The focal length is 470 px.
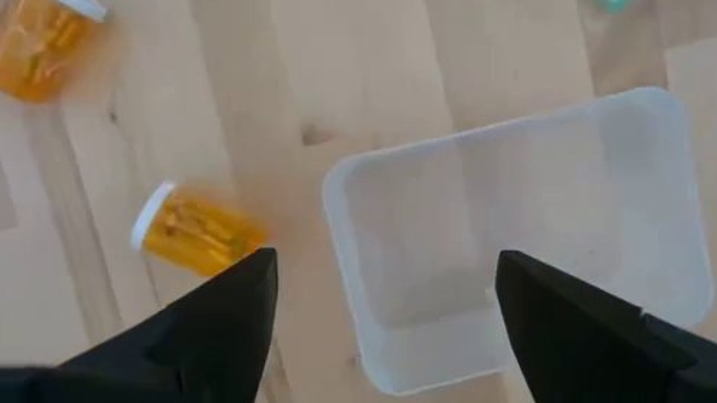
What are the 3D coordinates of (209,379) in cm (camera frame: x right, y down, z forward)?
(-2.2, 2.6, 6.8)

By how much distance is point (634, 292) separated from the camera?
0.304 meters

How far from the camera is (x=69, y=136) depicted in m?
0.281

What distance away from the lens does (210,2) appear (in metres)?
0.276

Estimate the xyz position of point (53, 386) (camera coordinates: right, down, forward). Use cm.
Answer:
(-2.5, 1.5, 3.7)

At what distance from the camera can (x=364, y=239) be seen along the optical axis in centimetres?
29.7

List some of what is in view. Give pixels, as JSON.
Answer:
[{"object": "clear bin", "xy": [520, 242]}]

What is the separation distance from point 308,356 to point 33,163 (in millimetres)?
213

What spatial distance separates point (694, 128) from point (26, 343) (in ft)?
1.490

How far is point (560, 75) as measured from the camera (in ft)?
0.957

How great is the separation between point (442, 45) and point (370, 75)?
0.048m

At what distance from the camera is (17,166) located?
0.922 ft

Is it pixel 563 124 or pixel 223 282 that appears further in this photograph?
pixel 563 124

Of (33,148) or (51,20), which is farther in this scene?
(33,148)

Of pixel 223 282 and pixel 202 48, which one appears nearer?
pixel 223 282

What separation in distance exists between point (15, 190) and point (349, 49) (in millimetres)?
228

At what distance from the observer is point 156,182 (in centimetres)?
28.6

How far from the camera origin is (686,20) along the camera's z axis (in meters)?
0.292
